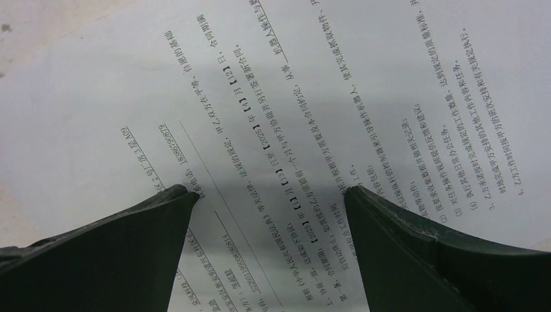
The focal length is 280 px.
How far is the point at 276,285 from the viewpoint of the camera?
0.534 ft

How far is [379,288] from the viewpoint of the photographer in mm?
103

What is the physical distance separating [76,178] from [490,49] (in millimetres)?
227

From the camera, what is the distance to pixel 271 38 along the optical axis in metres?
0.139

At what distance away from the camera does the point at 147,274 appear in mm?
99

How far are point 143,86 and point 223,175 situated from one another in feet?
0.198

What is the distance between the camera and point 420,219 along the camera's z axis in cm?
9.4

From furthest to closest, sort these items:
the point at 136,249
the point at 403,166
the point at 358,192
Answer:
the point at 403,166 → the point at 358,192 → the point at 136,249

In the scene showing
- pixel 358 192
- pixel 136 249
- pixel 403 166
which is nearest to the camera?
pixel 136 249

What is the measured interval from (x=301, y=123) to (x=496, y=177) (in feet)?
0.374

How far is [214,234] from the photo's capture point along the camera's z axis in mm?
156

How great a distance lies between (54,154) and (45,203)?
0.093 ft

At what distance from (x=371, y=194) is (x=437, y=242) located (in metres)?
0.054

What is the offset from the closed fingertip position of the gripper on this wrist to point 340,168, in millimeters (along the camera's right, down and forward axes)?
(39, -11, 3)

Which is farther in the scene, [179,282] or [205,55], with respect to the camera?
[179,282]

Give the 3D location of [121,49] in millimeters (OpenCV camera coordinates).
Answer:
(-75, -52, 138)

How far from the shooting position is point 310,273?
162 mm

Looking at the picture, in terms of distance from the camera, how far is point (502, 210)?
0.523 ft

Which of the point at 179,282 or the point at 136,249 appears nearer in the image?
the point at 136,249

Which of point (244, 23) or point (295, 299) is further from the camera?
point (295, 299)

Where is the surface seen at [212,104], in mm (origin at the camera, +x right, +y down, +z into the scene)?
(-31, -26, 144)

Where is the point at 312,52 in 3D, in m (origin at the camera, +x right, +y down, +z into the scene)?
(0.020, -0.052, 0.141)

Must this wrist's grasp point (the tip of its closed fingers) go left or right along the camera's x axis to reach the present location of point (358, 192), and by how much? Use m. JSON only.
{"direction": "right", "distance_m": 0.043}

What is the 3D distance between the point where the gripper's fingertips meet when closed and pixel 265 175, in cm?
0.8

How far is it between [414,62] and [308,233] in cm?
10.7

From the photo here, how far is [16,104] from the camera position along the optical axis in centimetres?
14.1

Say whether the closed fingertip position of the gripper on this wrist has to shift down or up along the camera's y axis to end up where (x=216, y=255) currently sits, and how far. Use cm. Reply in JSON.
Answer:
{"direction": "down", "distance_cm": 3.8}
